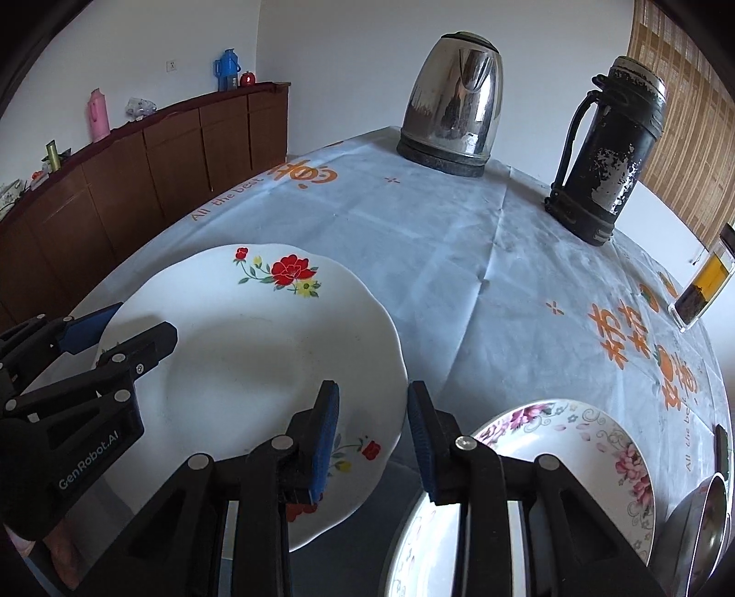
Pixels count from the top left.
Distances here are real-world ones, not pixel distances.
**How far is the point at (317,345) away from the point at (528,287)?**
I'd say 19.8 centimetres.

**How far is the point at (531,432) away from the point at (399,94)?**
I'd say 191.8 centimetres.

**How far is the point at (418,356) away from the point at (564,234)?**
I'd say 33.1 centimetres.

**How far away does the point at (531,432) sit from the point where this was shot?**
Its depth is about 12.2 centimetres.

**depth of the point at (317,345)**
16.2 centimetres.

